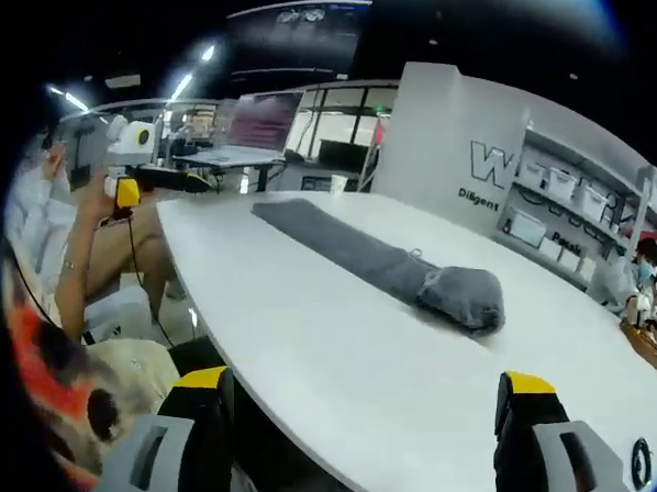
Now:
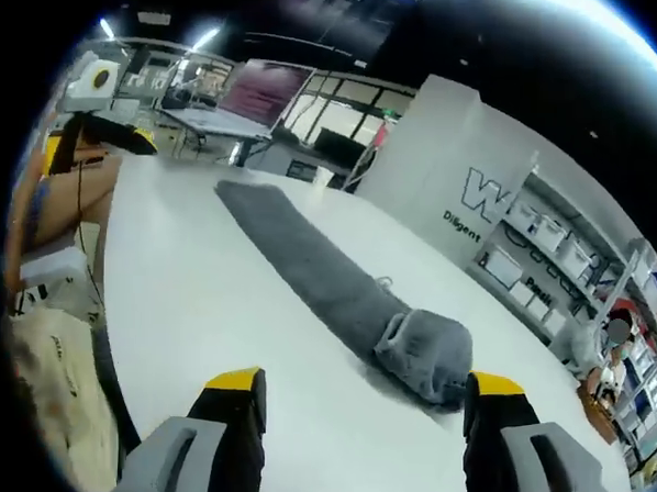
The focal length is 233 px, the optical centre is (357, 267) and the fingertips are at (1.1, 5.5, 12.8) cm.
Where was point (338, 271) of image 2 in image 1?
[375, 250]
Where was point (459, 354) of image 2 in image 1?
[489, 289]
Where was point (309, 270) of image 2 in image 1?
[352, 253]
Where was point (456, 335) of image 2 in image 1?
[484, 278]
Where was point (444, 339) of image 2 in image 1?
[474, 283]
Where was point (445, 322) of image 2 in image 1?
[473, 271]
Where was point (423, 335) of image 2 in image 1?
[456, 282]
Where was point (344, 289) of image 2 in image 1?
[383, 261]
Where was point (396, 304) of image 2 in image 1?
[428, 267]
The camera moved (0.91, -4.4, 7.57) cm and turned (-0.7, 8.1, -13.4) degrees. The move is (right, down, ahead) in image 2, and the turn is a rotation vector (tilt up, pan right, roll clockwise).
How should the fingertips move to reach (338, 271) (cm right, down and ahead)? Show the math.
Same point in image 1: (375, 250)
Lens distortion: small
With the camera's turn undone = (375, 250) rotated by (0.7, -8.1, 13.4) degrees = (346, 248)
Disparity in y = 248 - 271 = -23 px
Pixels from centre = 248 - 267 = -19 px
Depth = (focal length × move down - pixels from centre × move ahead) / disparity = (233 × (-4.4) - (-19) × 7.57) / (-23) = (-1025.2 - (-143.83)) / (-23) = -881.37 / (-23) = 38.3 cm
Right of the camera = (x - centre x) × depth / focal length = (338 - 357) × 38.3 / 233 = -3.1 cm
Down from the camera = (y - centre y) × depth / focal length = (271 - 267) × 38.3 / 233 = 0.7 cm
From the fingertips = (right, down, depth) - fingertips = (-3.1, 0.7, 38.3) - (1.1, 5.5, 12.8) = (-4.2, -4.8, 25.5) cm
Would the fingertips close on that exact spot? no
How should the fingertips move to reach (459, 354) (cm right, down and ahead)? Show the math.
Same point in image 1: (489, 289)
Lens distortion: too large to triangulate
Depth by eye ≈ 28.7 cm
Right of the camera ≈ 14.3 cm
Down from the camera ≈ 12.1 cm
From the fingertips = (right, down, depth) - fingertips = (14.3, 12.1, 28.7) - (1.1, 5.5, 12.8) = (13.2, 6.6, 15.9) cm
Would the fingertips close on that exact spot? no
